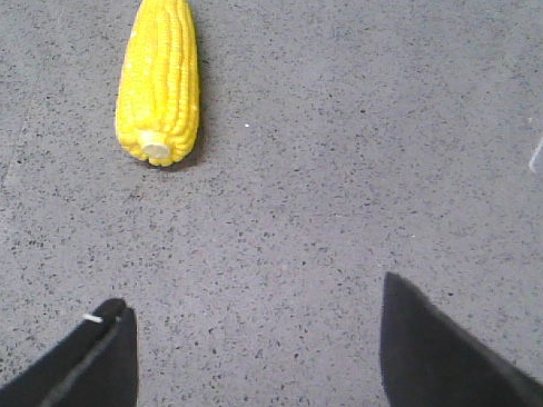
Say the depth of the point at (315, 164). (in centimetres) 36.0
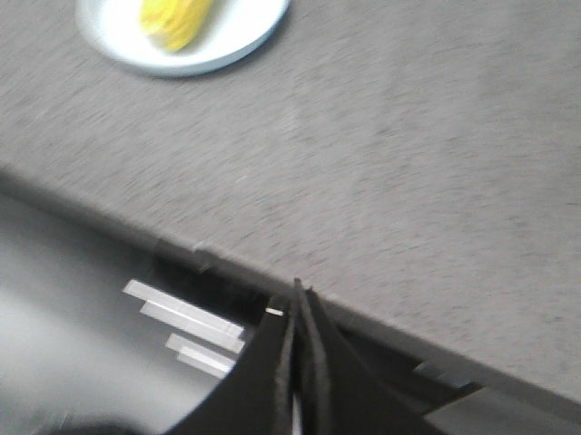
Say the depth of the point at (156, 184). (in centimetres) 33.0
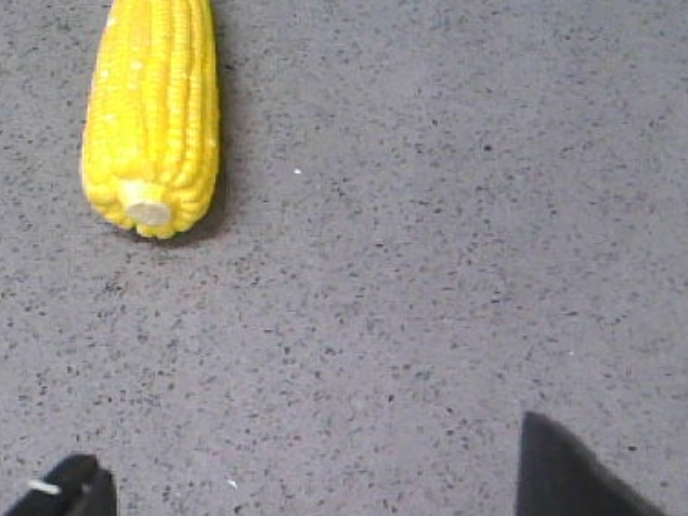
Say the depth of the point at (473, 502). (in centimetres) 29.1
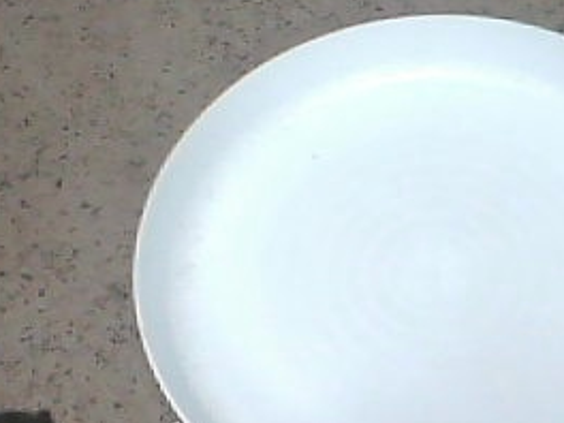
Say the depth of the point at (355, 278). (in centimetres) 32.4
